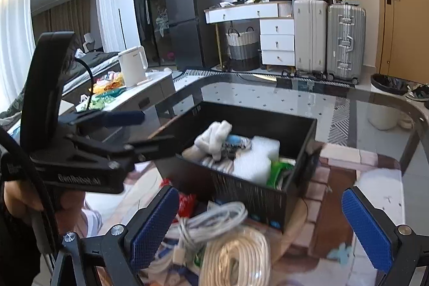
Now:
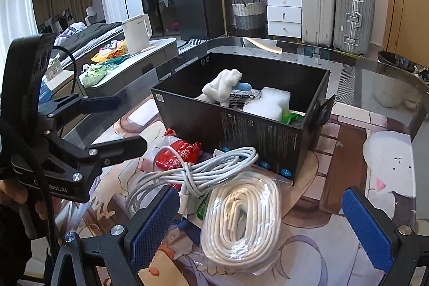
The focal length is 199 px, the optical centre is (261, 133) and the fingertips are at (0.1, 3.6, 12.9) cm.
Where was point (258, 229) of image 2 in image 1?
[249, 277]
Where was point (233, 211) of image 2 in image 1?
[226, 262]
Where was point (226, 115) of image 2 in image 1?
[216, 175]
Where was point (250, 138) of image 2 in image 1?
[240, 195]
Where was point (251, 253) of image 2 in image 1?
out of view
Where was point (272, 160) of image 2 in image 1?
[261, 214]
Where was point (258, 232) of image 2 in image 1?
[250, 280]
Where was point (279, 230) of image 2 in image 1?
[269, 277]
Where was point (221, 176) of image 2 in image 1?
[214, 232]
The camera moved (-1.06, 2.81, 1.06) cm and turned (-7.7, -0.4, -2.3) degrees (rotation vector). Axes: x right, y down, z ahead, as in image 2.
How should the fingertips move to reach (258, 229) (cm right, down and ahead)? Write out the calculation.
In image 1: (249, 277)
Lens distortion: too large to triangulate
Depth by eye: about 13.2 cm
Right of the camera: about -0.3 cm
Down from the camera: about 7.0 cm
From the fingertips = (right, down, depth) - fingertips = (-0.3, 7.0, 13.2) - (0.1, 3.6, 12.9) = (-0.4, 3.4, 0.3) cm
If I closed now, would that point be between the fingertips? no
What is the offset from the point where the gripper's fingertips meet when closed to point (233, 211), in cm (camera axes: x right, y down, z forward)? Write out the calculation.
In image 1: (226, 262)
Lens distortion: too large to triangulate
Depth by eye: about 14.2 cm
Right of the camera: about -2.2 cm
Down from the camera: about 5.9 cm
From the fingertips = (right, down, depth) - fingertips = (-2.2, 5.9, 14.2) - (0.1, 3.6, 12.9) = (-2.3, 2.3, 1.3) cm
If I closed now, would that point be between the fingertips? no
